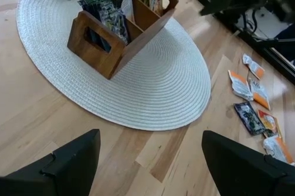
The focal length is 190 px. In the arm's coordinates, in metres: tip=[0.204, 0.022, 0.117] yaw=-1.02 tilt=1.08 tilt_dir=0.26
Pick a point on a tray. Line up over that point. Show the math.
Tray: pixel (115, 37)
Going straight down, the gripper lands at: (92, 190)
Offset right in the picture ≈ -0.017 m, after correcting for the viewing angle (in raw pixels, the point is right of the landing spot)
Offset up in the picture ≈ 0.165 m
Picture right, in the arm's axes = (cos(yaw), sin(yaw)) = (cos(-1.02), sin(-1.02)) = (0.523, -0.852)
Picture up, in the arm's axes = (-sin(yaw), cos(yaw)) = (0.852, 0.523)
Move = offset right × picture right + offset up × picture up = -0.017 × (0.523, -0.852) + 0.165 × (0.852, 0.523) = (0.132, 0.101) m
Target = tip + move = (0.204, 0.022) + (0.132, 0.101) = (0.336, 0.123) m
Distance to move = √(0.132² + 0.101²) = 0.166 m
Already lined up (within 0.02 m)? 0.166 ≥ 0.02, so no
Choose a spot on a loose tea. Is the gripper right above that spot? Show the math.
Loose tea: pixel (250, 119)
Going straight down, the gripper lands at: (92, 190)
Offset right in the picture ≈ 0.311 m
Offset up in the picture ≈ 0.173 m
Picture right, in the arm's axes = (cos(yaw), sin(yaw)) = (cos(-1.02), sin(-1.02)) = (0.523, -0.852)
Picture up, in the arm's axes = (-sin(yaw), cos(yaw)) = (0.852, 0.523)
Move = offset right × picture right + offset up × picture up = 0.311 × (0.523, -0.852) + 0.173 × (0.852, 0.523) = (0.310, -0.174) m
Target = tip + move = (0.204, 0.022) + (0.310, -0.174) = (0.514, -0.152) m
Distance to move = √(0.310² + (-0.174)²) = 0.355 m
Lined up (within 0.02 m)? 0.355 ≥ 0.02, so no
